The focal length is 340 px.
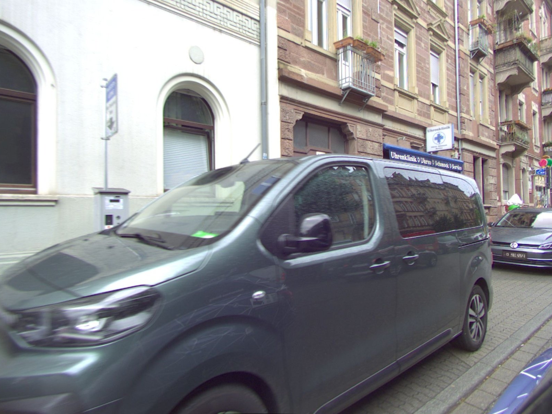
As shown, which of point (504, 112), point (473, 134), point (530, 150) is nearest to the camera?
point (473, 134)

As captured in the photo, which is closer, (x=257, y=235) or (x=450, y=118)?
(x=257, y=235)

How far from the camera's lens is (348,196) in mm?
2842

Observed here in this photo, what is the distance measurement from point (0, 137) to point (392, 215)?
784 cm

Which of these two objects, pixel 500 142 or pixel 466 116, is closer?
pixel 466 116

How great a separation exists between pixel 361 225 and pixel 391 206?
0.85ft

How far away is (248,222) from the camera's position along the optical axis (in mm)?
3769

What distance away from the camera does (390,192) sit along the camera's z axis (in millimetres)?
2667

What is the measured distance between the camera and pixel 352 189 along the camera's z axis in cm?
276

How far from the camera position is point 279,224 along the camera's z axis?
3456mm

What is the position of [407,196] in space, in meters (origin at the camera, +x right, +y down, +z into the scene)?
(0.96, -0.07, 2.57)

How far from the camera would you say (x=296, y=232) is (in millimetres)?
3184

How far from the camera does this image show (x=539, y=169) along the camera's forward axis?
21.4 m

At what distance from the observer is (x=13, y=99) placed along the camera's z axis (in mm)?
4433

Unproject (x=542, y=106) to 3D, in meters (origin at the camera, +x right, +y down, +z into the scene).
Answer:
(17.35, -6.29, 23.31)

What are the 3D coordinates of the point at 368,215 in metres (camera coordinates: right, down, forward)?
(0.70, 0.06, 2.64)

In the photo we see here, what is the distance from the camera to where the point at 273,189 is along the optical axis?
6.41ft

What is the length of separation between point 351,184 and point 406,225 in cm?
64

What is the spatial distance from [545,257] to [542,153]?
63.4 feet

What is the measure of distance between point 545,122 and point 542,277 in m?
21.5

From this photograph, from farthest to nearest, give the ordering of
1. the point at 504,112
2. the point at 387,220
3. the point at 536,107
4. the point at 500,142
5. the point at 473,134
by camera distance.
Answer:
the point at 536,107
the point at 504,112
the point at 500,142
the point at 473,134
the point at 387,220

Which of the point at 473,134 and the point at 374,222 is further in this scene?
the point at 473,134

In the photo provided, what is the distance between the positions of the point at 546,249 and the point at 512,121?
39.2 ft
